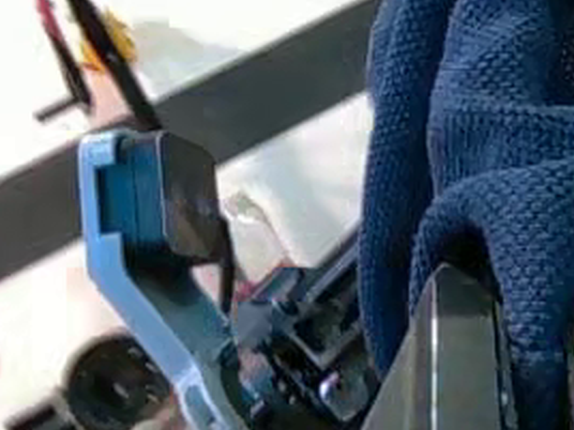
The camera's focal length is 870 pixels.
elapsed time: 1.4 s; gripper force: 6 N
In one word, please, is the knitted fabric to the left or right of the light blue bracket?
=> Right
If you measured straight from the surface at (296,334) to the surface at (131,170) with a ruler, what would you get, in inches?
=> Around 2.6 inches.
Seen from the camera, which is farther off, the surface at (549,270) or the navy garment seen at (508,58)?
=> The navy garment seen at (508,58).
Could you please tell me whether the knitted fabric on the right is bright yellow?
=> No, the knitted fabric is dark blue.
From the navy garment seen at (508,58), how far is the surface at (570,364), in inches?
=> 1.6 inches
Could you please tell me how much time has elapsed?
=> 1.4 s
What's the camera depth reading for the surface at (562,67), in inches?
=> Close to 4.3 inches.
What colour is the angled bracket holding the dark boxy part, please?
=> Light blue
